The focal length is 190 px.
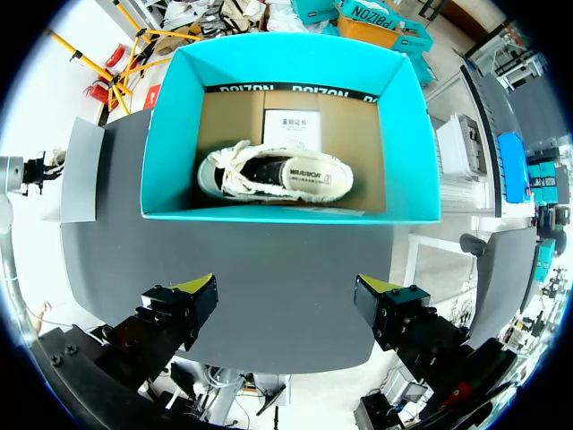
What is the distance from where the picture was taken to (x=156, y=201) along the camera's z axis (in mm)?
220

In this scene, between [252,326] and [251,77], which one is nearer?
[251,77]

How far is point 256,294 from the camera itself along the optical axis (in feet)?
1.148

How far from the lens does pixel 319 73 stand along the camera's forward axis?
281mm

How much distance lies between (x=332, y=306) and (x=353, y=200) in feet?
0.729

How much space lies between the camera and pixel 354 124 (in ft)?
1.120

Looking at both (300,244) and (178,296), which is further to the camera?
(300,244)

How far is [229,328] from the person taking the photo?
0.350 metres

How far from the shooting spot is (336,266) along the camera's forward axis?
35.0 centimetres

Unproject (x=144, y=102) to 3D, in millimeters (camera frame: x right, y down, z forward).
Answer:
(-1156, -887, 994)

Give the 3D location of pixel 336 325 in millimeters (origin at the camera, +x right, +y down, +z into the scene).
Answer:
(106, 249, 354)

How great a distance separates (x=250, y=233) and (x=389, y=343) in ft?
1.010

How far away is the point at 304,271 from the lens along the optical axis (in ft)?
1.148

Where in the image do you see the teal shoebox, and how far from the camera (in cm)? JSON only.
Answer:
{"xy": [169, 134], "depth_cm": 23.7}

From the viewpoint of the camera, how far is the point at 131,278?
345 millimetres

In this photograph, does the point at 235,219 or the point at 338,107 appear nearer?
the point at 235,219

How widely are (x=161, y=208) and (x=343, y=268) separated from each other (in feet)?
1.108

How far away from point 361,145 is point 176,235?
1.378ft

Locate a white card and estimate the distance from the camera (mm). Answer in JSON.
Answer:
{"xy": [292, 124], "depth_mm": 345}
